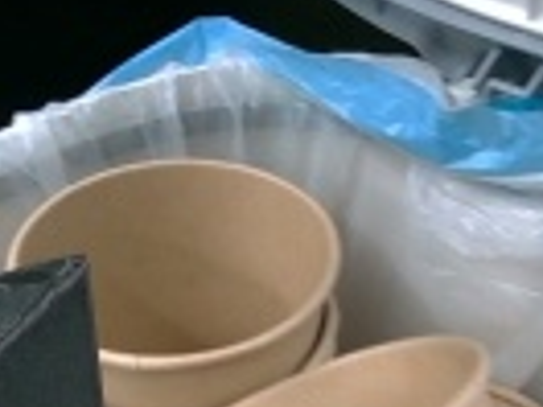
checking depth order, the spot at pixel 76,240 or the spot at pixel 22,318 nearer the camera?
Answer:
spot at pixel 22,318
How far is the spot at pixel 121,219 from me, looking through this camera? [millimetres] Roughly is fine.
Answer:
237
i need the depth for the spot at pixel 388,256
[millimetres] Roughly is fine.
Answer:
252
